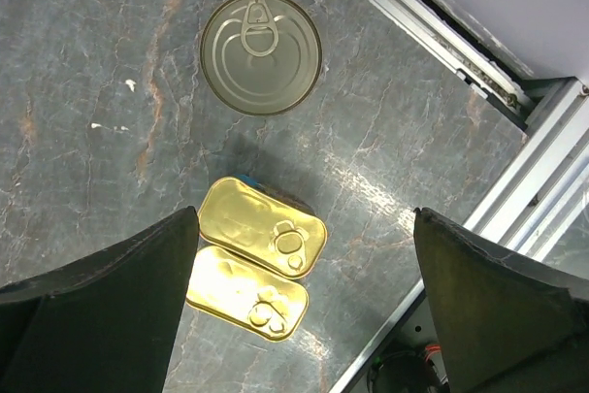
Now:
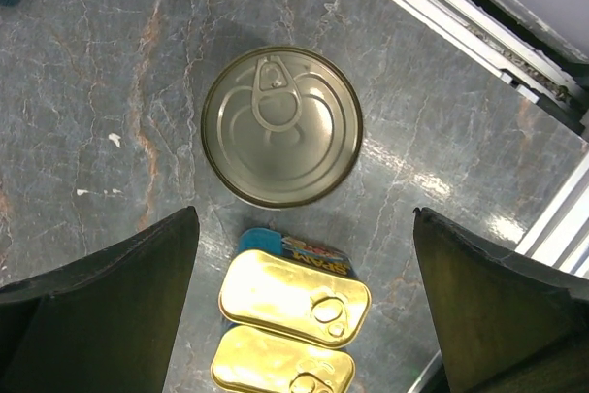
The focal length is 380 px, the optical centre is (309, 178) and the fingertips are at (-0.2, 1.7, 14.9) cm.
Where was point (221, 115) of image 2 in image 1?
[216, 40]
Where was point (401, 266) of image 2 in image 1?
[361, 227]
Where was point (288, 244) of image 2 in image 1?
[263, 187]
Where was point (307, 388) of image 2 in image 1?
[264, 317]
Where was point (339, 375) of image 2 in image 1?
[293, 307]
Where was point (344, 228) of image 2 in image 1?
[313, 185]
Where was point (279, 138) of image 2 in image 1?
[259, 62]
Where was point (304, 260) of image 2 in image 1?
[273, 196]
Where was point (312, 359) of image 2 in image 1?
[271, 289]
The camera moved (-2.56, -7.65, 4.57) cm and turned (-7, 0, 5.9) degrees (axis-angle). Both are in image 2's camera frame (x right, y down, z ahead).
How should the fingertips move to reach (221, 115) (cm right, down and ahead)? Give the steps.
Same point in image 1: (216, 40)
Lens distortion: small
With the camera's turn undone = (216, 40) rotated by (7, 0, -5.9) degrees = (194, -4)
Disparity in y = -4 − 115 = -119 px
Pixels from centre = -4 − 178 = -182 px
Depth = (focal length × move down − pixels from centre × move ahead) / disparity = (380 × (-7.65) − (-182) × 4.57) / (-119) = (-2907 − (-831.74)) / (-119) = -2075.26 / (-119) = 17.4 cm
Right of the camera = (x − centre x) × depth / focal length = (221 − 309) × 17.4 / 380 = -4.0 cm
Down from the camera = (y − centre y) × depth / focal length = (115 − 178) × 17.4 / 380 = -2.9 cm
Offset = (right, down, depth) − fingertips = (-4.0, -2.9, 17.4) − (-0.2, 1.7, 14.9) = (-3.8, -4.6, 2.5) cm
Between the fingers? no
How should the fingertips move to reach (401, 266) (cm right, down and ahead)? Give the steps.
Same point in image 1: (361, 227)
Lens distortion: small
With the camera's turn undone = (361, 227) rotated by (7, 0, -5.9) degrees = (363, 175)
Disparity in y = 175 − 266 = -91 px
Pixels from centre = 175 − 178 = -3 px
Depth = (focal length × move down − pixels from centre × move ahead) / disparity = (380 × (-7.65) − (-3) × 4.57) / (-91) = (-2907 − (-13.71)) / (-91) = -2893.29 / (-91) = 31.8 cm
Right of the camera = (x − centre x) × depth / focal length = (401 − 309) × 31.8 / 380 = 7.7 cm
Down from the camera = (y − centre y) × depth / focal length = (266 − 178) × 31.8 / 380 = 7.4 cm
Offset = (right, down, depth) − fingertips = (7.7, 7.4, 31.8) − (-0.2, 1.7, 14.9) = (7.9, 5.7, 16.9) cm
Between the fingers? no
